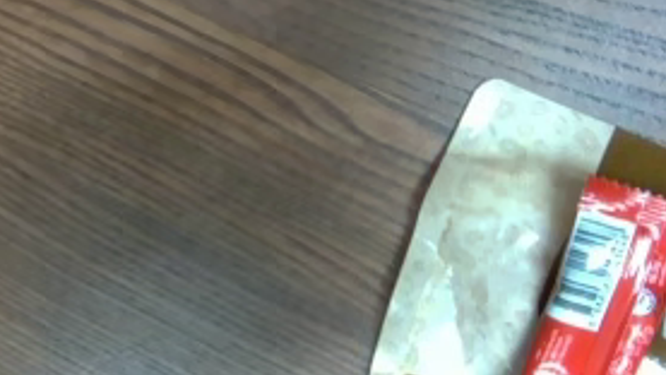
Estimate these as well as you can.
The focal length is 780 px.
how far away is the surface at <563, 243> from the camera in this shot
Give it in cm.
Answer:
~25.0 cm.
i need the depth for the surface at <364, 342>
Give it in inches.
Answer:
~11.0 in.
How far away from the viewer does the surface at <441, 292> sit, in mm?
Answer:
~264 mm.
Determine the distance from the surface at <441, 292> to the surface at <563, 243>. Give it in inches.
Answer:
~1.6 in.
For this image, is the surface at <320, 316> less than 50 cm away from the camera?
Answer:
Yes.
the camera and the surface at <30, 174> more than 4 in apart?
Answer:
Yes.
